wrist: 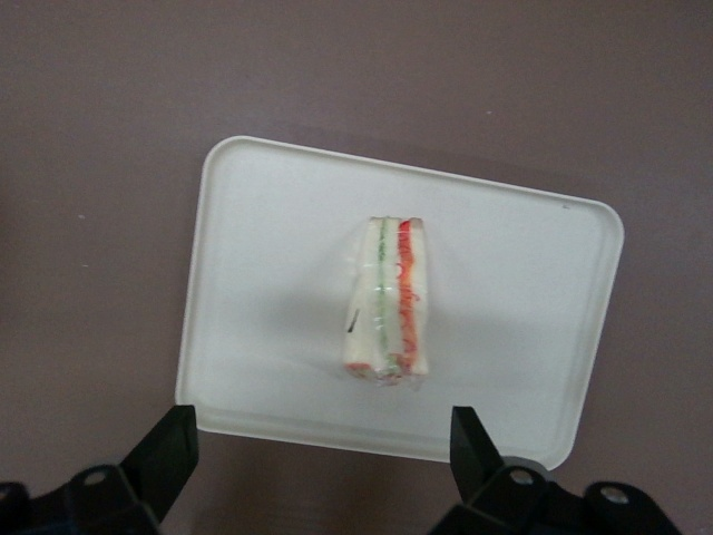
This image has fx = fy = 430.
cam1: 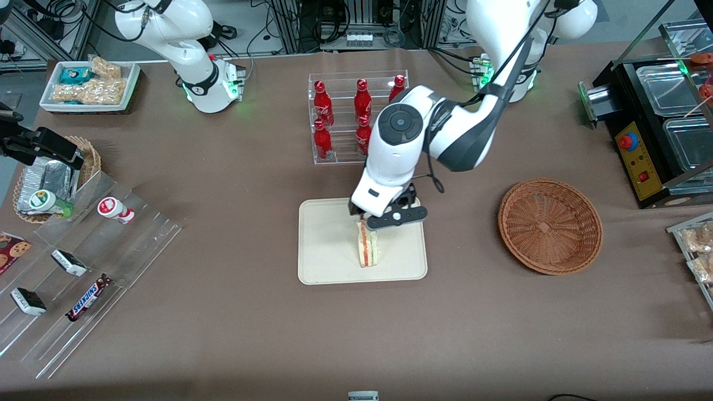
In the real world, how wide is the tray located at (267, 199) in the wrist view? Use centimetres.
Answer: 27
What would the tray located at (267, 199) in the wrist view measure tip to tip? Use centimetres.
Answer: 38
